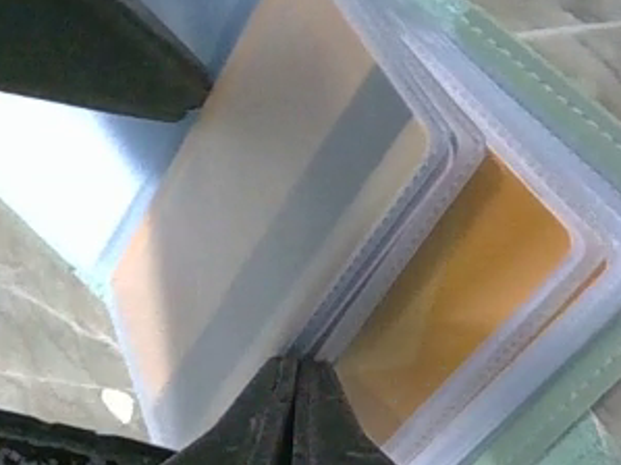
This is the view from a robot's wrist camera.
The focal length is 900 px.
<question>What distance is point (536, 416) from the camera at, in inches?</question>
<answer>It's 6.4 in away.</answer>
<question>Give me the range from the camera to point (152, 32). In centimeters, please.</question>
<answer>I'd say 15.5 cm.</answer>
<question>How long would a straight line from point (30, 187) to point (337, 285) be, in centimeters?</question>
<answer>About 9.8 cm, straight-line.</answer>
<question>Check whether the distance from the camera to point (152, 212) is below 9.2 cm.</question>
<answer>No.</answer>
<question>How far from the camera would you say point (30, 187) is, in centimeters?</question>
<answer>Close to 20.9 cm.</answer>
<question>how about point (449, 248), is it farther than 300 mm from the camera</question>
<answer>No.</answer>
